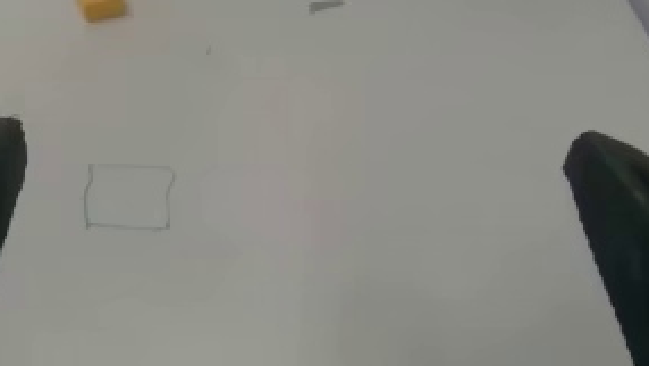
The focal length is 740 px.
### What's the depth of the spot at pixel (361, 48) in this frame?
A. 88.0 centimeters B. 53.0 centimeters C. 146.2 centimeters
B.

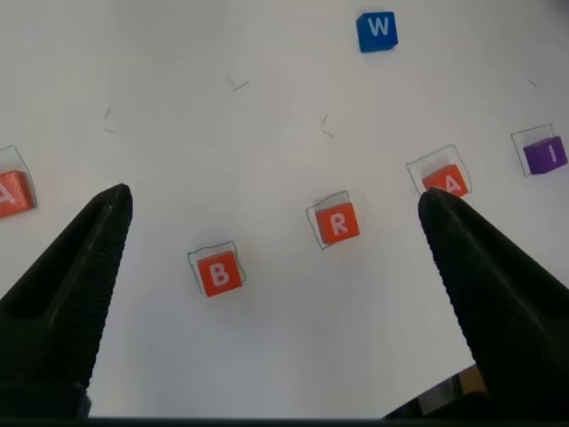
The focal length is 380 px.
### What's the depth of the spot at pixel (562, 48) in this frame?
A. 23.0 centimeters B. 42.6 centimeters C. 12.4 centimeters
B.

